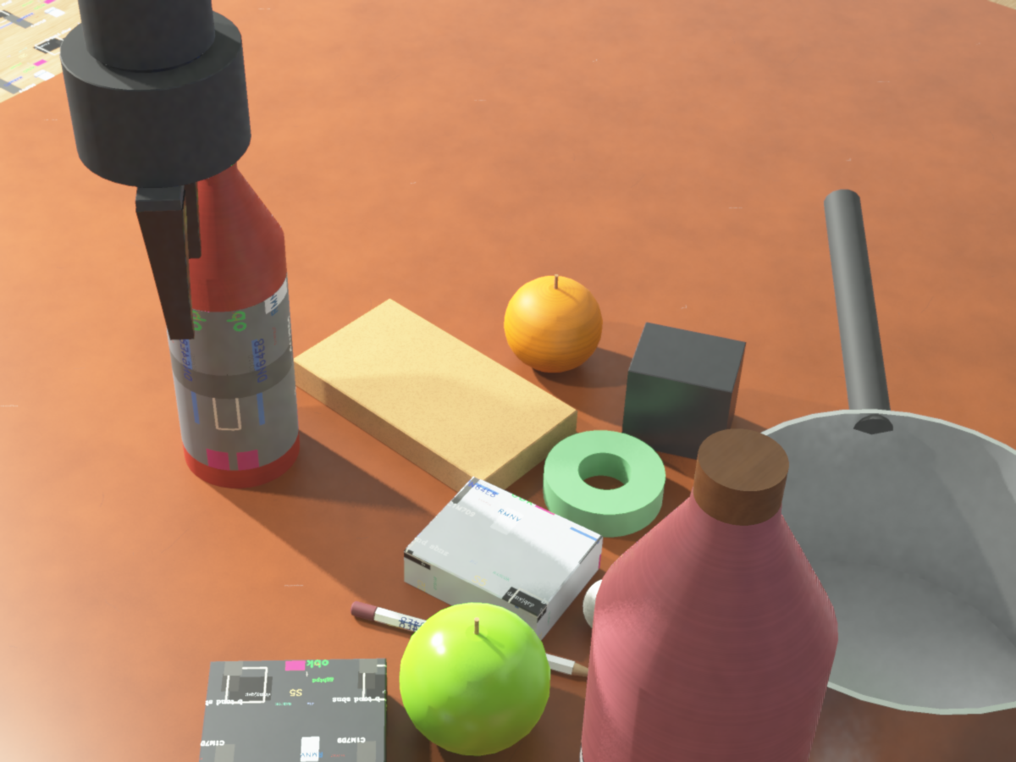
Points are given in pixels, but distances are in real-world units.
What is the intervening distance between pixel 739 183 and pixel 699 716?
2.388 ft

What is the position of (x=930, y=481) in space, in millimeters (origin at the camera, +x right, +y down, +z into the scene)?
(229, 54, 862)

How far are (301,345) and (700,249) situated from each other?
0.983 ft

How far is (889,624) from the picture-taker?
87.7 centimetres

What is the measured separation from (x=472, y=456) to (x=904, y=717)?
13.00 inches

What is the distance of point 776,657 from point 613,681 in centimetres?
6.0

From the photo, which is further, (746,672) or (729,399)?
(729,399)

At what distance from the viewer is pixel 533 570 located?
0.869 m

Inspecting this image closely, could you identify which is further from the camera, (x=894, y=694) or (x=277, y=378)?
(x=277, y=378)

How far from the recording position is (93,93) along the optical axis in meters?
0.646

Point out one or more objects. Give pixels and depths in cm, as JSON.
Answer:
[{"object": "box", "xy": [434, 398], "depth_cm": 98.2}]

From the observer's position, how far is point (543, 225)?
116.3cm

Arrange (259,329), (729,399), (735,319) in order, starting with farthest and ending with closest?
1. (735,319)
2. (729,399)
3. (259,329)

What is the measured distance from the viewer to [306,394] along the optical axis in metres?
1.014

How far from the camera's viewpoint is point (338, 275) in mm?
1110

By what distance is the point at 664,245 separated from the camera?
1.149 metres

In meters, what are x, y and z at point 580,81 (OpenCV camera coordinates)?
(0.060, -0.248, 1.322)

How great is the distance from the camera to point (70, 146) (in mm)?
1223
